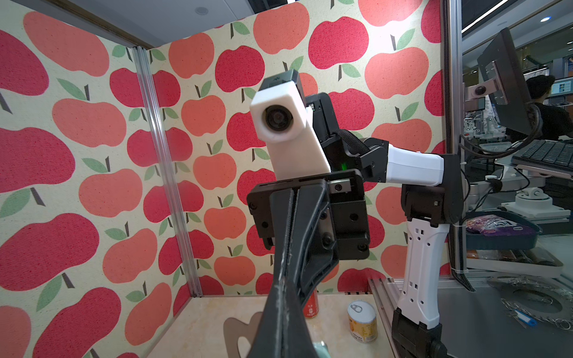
The nearer to the camera, of the spot at pixel column 501, row 249 and the spot at pixel column 62, row 46, is the spot at pixel column 62, row 46.
Between the spot at pixel column 87, row 72 and the spot at pixel column 501, row 249, the distance is 144.8 centimetres.
The spot at pixel column 347, row 32 and the spot at pixel column 62, row 46 sit about 83.9 centimetres from each other.
The camera depth at the spot at pixel column 87, row 72 is 61.3 centimetres.
From the viewpoint of this photo, the spot at pixel column 347, row 32 is 64.9 centimetres away.
The Euclidean distance from the spot at pixel column 131, row 146 to the spot at pixel column 59, row 204 measures 26.9 centimetres.
